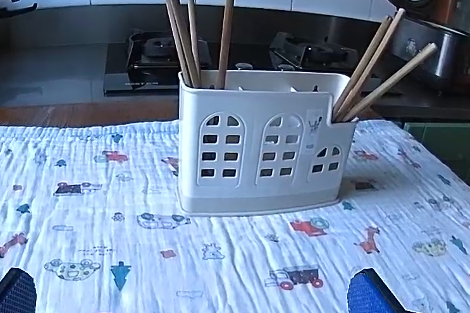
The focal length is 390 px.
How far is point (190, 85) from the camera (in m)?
0.35
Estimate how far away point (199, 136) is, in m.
0.38
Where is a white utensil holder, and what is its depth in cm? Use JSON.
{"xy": [259, 146], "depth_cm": 38.4}
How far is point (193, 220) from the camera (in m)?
0.41
